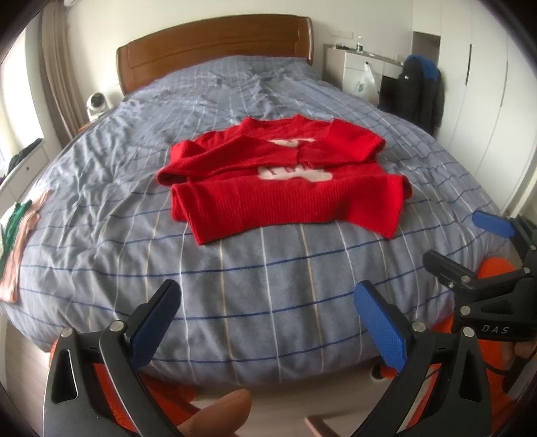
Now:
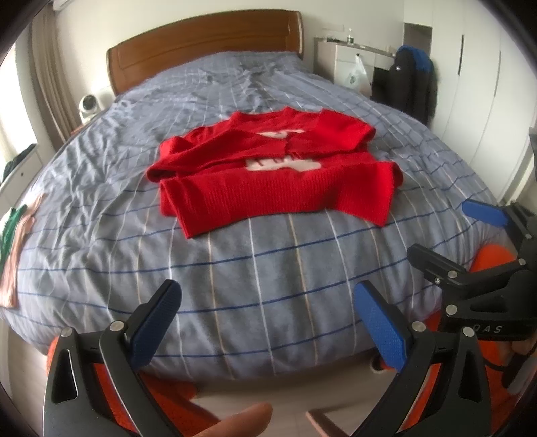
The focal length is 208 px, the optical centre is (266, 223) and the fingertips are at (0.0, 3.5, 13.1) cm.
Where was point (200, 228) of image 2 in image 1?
[212, 235]
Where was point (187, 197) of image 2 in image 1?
[199, 203]
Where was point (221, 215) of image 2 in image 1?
[233, 223]
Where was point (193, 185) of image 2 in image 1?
[205, 191]
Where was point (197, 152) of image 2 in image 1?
[208, 157]
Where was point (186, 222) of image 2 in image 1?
[197, 228]
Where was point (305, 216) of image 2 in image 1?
[316, 227]
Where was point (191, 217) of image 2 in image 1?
[203, 224]
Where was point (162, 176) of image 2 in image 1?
[173, 181]
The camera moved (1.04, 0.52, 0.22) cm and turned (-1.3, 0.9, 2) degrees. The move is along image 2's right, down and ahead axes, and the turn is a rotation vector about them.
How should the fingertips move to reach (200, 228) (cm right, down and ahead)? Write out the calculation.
Same point in image 1: (212, 235)
Lens distortion: small
Corrected for the turn = (212, 235) rotated by (1.3, -0.9, -2) degrees = (209, 232)
Disparity in x = 209 - 200 = 9 px, too small to triangulate
Depth ≈ 23.5 cm
Right of the camera ≈ -7.7 cm
Down from the camera ≈ 0.6 cm
Offset = (right, down, depth) - fingertips = (-7.7, 0.6, 23.5) - (0.0, 3.5, 13.1) = (-7.7, -2.9, 10.4) cm
Between the fingers? no
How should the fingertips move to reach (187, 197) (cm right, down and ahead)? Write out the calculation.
Same point in image 1: (199, 203)
Lens distortion: small
Corrected for the turn = (199, 203) rotated by (1.3, -0.9, -2) degrees = (194, 201)
Disparity in x = 194 - 187 = 7 px, too small to triangulate
Depth ≈ 24.0 cm
Right of the camera ≈ -9.7 cm
Down from the camera ≈ -3.2 cm
Offset = (right, down, depth) - fingertips = (-9.7, -3.2, 24.0) - (0.0, 3.5, 13.1) = (-9.7, -6.7, 10.9) cm
Between the fingers? no
